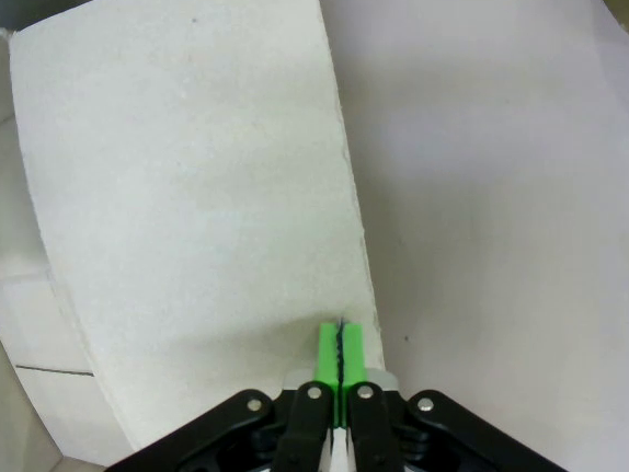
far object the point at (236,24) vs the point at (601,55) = the point at (601,55)
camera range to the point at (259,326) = 140 mm
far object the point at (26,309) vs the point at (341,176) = the point at (26,309)
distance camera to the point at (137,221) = 128 mm
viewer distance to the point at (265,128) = 124 mm
